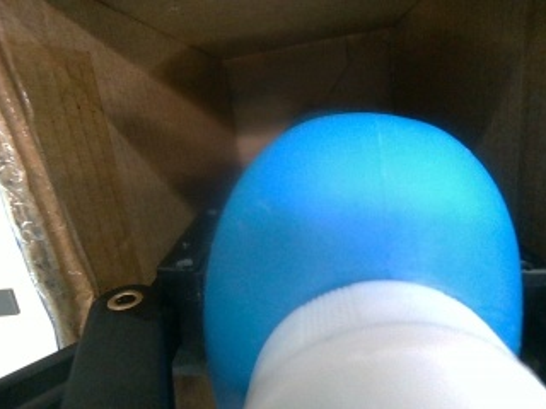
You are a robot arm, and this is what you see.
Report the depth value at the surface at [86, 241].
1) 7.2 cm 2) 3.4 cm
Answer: 1
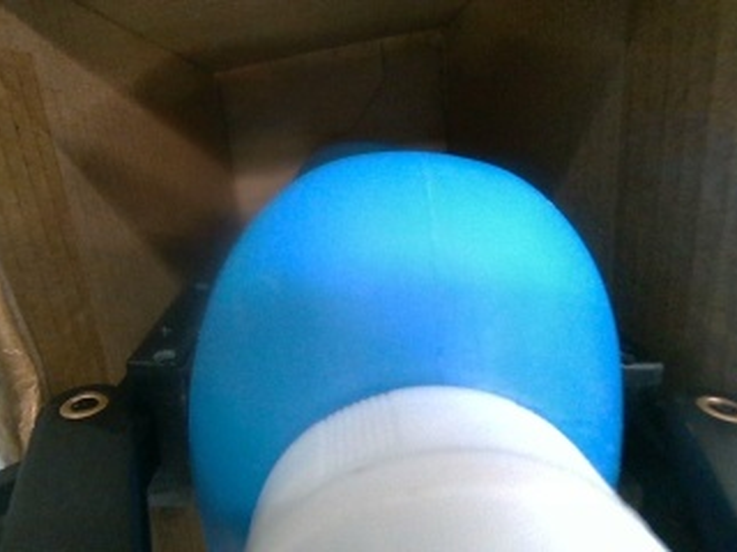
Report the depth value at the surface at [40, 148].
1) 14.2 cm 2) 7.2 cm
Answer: 2
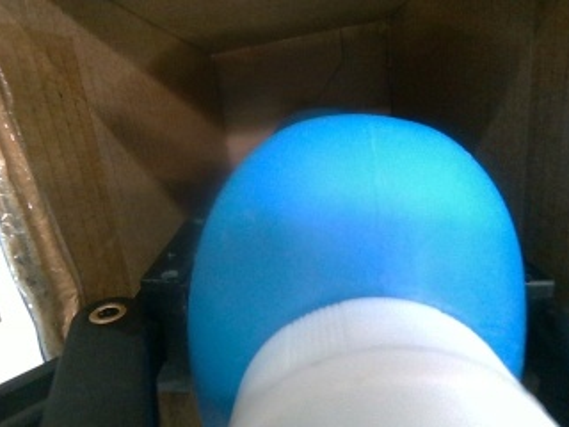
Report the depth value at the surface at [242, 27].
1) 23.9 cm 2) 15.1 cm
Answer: 2
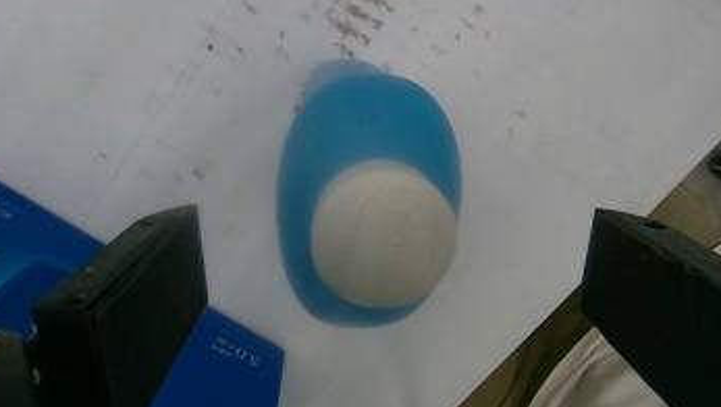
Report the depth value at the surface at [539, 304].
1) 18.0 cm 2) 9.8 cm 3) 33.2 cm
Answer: 3
